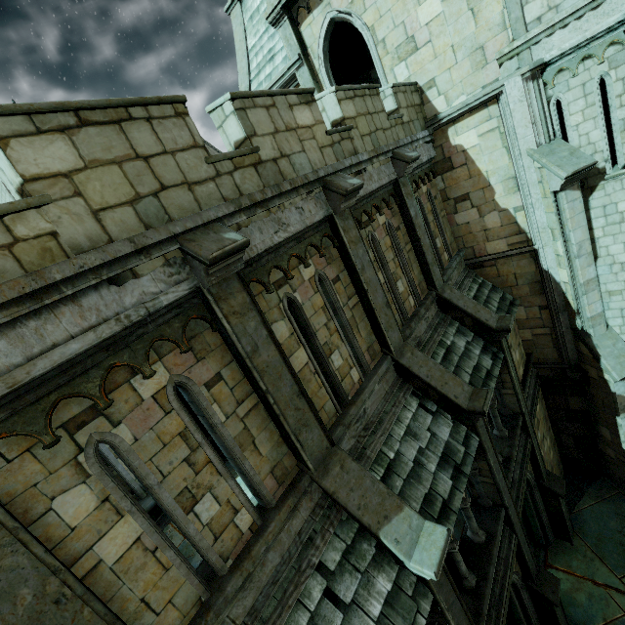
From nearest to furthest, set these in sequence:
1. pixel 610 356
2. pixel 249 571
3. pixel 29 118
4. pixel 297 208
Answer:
pixel 29 118, pixel 249 571, pixel 297 208, pixel 610 356

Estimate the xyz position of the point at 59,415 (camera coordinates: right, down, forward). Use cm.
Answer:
(-251, 102, 310)

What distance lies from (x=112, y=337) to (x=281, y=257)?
283 centimetres

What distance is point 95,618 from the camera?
2.91 m

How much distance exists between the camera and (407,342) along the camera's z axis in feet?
24.5

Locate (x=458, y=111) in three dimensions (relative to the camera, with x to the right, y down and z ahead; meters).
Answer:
(4.38, -6.02, 9.37)

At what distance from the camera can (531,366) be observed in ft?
37.6

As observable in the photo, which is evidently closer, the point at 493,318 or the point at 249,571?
the point at 249,571

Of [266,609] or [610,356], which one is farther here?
[610,356]

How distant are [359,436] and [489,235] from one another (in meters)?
8.66

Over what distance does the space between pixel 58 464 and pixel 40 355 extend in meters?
1.10

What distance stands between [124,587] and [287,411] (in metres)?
2.58

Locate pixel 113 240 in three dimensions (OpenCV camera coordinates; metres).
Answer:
(-2.16, -0.78, 3.39)

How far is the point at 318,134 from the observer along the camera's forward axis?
6109 millimetres

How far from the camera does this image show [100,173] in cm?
337

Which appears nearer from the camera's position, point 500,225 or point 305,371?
point 305,371

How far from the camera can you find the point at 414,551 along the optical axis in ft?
15.2

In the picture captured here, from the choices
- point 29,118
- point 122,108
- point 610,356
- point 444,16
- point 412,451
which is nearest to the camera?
point 29,118

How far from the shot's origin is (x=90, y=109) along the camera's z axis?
3.37 m

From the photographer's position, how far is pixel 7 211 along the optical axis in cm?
281

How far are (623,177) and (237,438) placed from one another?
38.1 ft

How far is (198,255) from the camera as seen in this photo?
12.0 feet

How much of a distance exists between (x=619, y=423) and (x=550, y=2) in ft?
40.5
